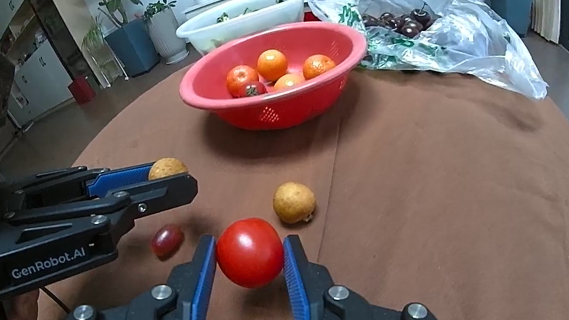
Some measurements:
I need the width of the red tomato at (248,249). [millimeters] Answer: 30 millimeters.
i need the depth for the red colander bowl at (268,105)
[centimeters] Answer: 20.3 centimeters.
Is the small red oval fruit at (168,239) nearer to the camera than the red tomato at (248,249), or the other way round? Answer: The red tomato.
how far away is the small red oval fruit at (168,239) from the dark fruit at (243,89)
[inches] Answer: 6.7 inches.
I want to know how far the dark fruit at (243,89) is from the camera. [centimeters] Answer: 27.2 centimeters.
